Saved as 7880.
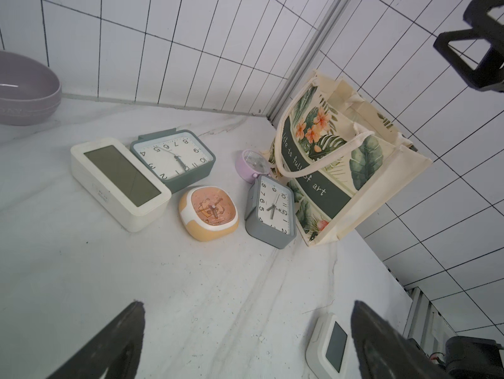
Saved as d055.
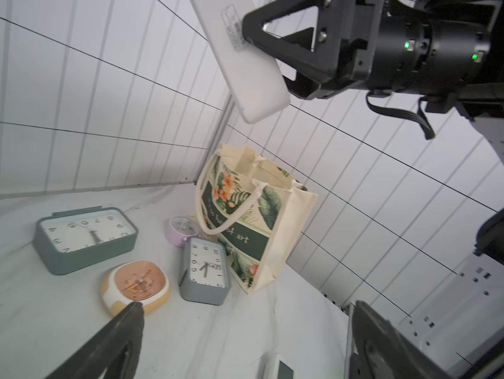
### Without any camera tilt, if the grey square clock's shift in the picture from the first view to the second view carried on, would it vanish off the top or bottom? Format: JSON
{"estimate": "bottom"}

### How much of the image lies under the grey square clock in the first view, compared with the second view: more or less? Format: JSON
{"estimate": "more"}

